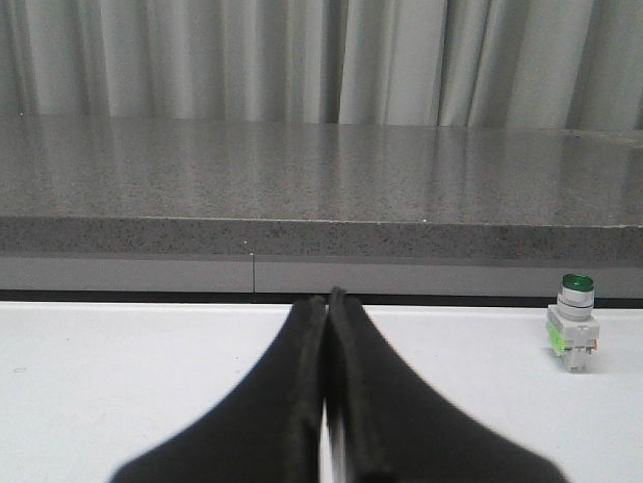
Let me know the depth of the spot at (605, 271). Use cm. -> 54.0 centimeters
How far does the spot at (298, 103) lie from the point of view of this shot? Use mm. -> 1108 millimeters
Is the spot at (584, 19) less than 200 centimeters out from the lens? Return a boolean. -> True
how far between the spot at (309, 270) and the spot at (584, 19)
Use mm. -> 901 millimeters
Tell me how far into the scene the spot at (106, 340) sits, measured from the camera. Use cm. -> 48.2 centimeters
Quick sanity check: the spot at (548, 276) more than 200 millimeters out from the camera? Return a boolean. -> True
